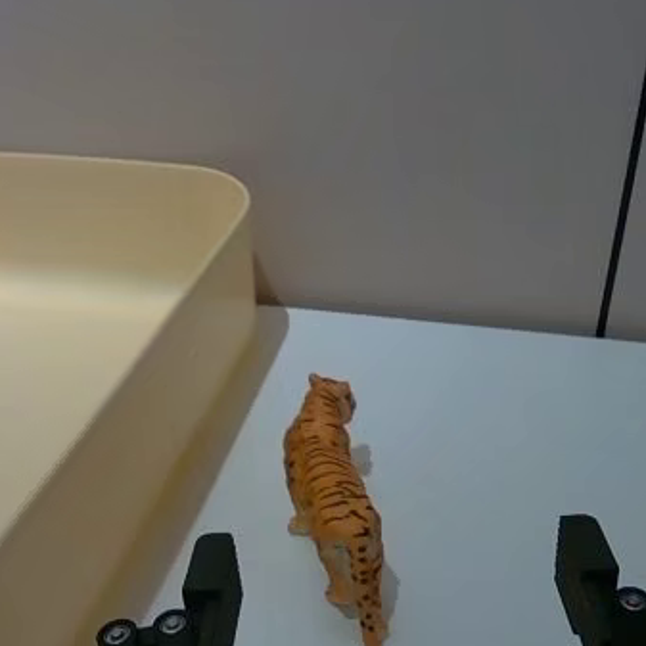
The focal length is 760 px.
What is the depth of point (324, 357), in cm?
40.2
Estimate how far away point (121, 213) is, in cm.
42.1
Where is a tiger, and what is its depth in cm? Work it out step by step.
Location: (334, 505)
Endpoints: (310, 537), (380, 529)
Apparent size = √((380 − 310)² + (537 − 529)²) = 70 px
Actual size ≈ 2.4 cm
Distance from the camera = focal length × actual size ÷ apparent size = 760 × 2.4 ÷ 70 = 26.1 cm
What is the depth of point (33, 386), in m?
0.39
